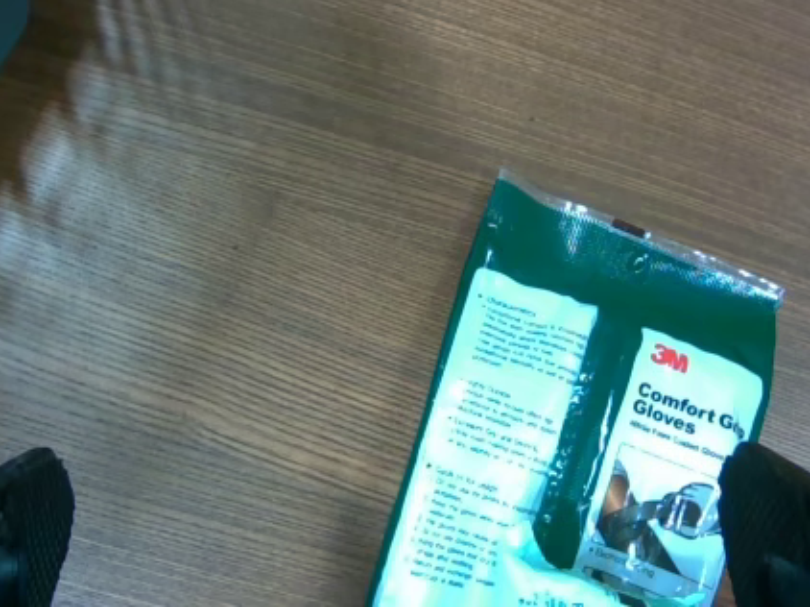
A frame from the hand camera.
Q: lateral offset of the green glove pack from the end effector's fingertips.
Measured left/right from the fingertips, the green glove pack sits 3.1 in right.
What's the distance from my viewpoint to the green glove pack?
The distance between the lens and the green glove pack is 9.4 in.
